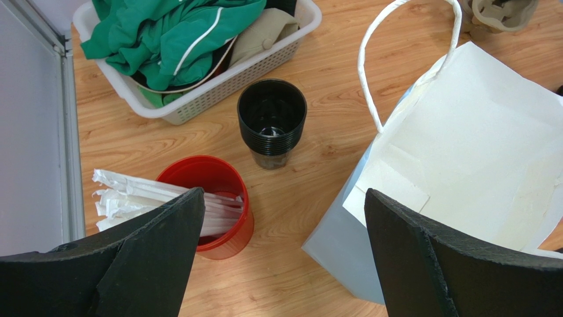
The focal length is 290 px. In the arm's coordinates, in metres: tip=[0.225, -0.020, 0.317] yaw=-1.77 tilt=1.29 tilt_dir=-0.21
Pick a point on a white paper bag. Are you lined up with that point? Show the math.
White paper bag: pixel (476, 152)
Where the gripper would land, going straight down: (277, 256)
Gap right in the image ~ 0.233 m
Gap up in the image ~ 0.106 m
Image right, in the arm's axes = (cos(yaw), sin(yaw)) = (cos(-1.77), sin(-1.77)) = (-0.198, -0.980)
Image up, in the arm's axes = (-sin(yaw), cos(yaw)) = (0.980, -0.198)
Move = gap right * image right + gap up * image up = 0.233 * (-0.198, -0.980) + 0.106 * (0.980, -0.198) = (0.058, -0.249) m
Goal = tip + move = (0.225, -0.020) + (0.058, -0.249) = (0.283, -0.269) m
Length of the move = sqrt(0.058**2 + (-0.249)**2) = 0.256 m
Lined up (within 0.02 m)? 0.256 >= 0.02, so no
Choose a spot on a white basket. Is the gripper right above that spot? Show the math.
White basket: pixel (218, 79)
Where the gripper would land, going straight down: (277, 256)
Gap right in the image ~ -0.095 m
Gap up in the image ~ 0.238 m
Image right, in the arm's axes = (cos(yaw), sin(yaw)) = (cos(-1.77), sin(-1.77)) = (-0.198, -0.980)
Image up, in the arm's axes = (-sin(yaw), cos(yaw)) = (0.980, -0.198)
Move = gap right * image right + gap up * image up = -0.095 * (-0.198, -0.980) + 0.238 * (0.980, -0.198) = (0.252, 0.046) m
Goal = tip + move = (0.225, -0.020) + (0.252, 0.046) = (0.477, 0.026) m
Length of the move = sqrt(0.252**2 + 0.046**2) = 0.256 m
Lined up (within 0.02 m)? 0.256 >= 0.02, so no
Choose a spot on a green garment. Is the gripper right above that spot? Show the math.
Green garment: pixel (165, 33)
Where the gripper would land, going straight down: (277, 256)
Gap right in the image ~ -0.168 m
Gap up in the image ~ 0.284 m
Image right, in the arm's axes = (cos(yaw), sin(yaw)) = (cos(-1.77), sin(-1.77)) = (-0.198, -0.980)
Image up, in the arm's axes = (-sin(yaw), cos(yaw)) = (0.980, -0.198)
Move = gap right * image right + gap up * image up = -0.168 * (-0.198, -0.980) + 0.284 * (0.980, -0.198) = (0.312, 0.108) m
Goal = tip + move = (0.225, -0.020) + (0.312, 0.108) = (0.537, 0.088) m
Length of the move = sqrt(0.312**2 + 0.108**2) = 0.330 m
Lined up (within 0.02 m)? 0.330 >= 0.02, so no
